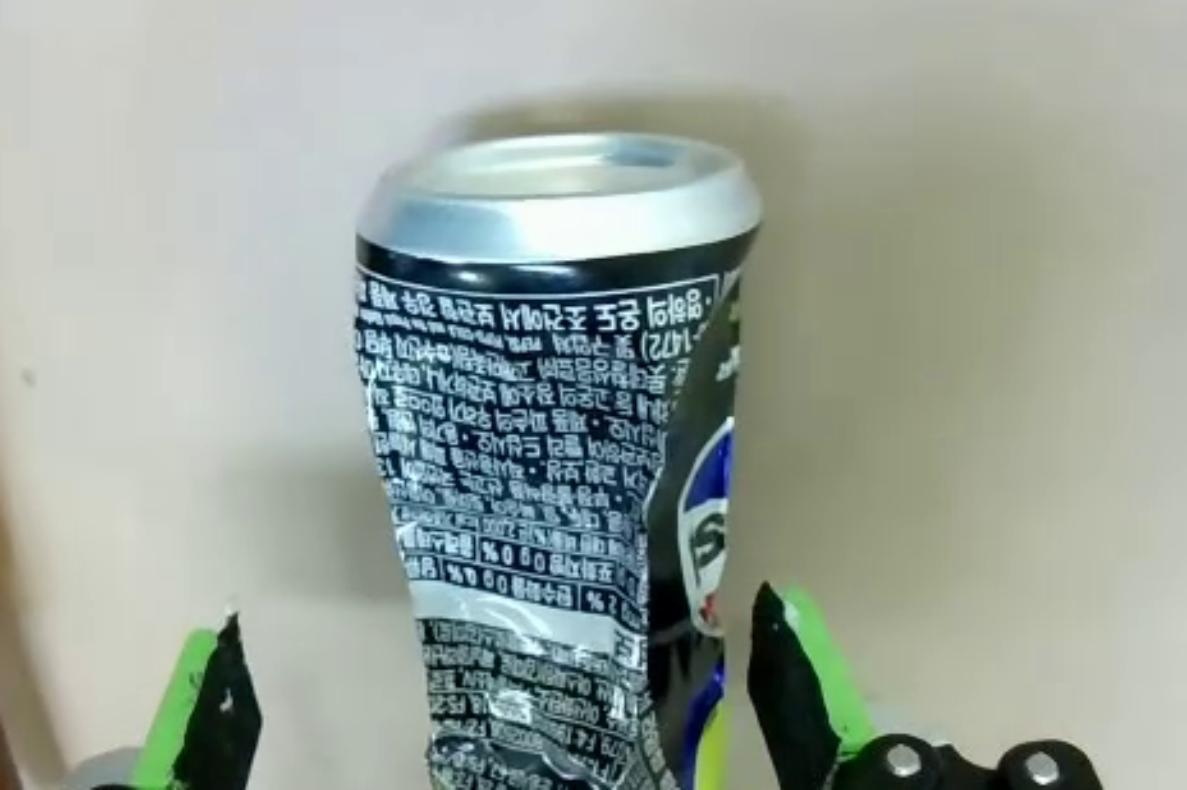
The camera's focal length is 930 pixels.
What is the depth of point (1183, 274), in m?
0.12
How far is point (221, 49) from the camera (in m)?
0.14
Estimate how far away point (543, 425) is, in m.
0.11
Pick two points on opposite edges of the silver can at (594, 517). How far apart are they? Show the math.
Physical span: about 4.4 cm
Edge pixels: (391, 511), (724, 521)
Span in pixels = sqrt((724 - 391)^2 + (521 - 511)^2) = 333 px
